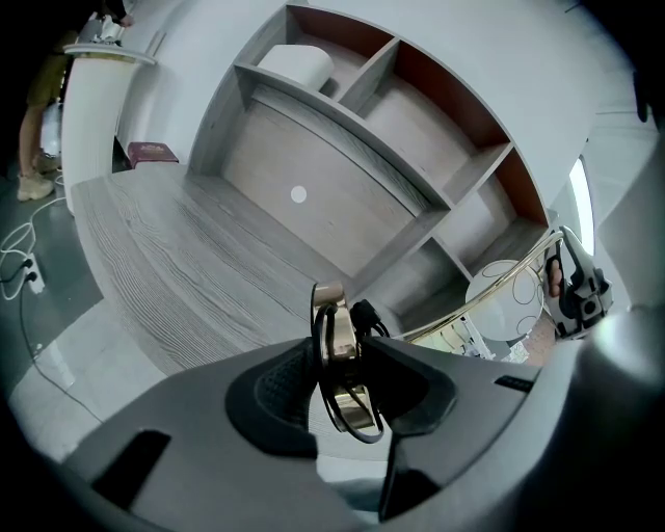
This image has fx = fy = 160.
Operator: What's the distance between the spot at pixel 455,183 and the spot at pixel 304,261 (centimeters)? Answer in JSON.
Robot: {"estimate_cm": 44.1}
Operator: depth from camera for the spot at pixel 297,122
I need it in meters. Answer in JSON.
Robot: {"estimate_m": 0.336}
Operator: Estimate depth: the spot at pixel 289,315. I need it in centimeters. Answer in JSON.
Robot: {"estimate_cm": 27.8}
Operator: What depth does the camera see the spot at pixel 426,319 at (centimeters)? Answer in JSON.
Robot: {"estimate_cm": 45.5}
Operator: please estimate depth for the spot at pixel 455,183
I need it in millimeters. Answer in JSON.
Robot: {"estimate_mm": 307}
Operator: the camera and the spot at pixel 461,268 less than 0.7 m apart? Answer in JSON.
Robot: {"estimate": true}
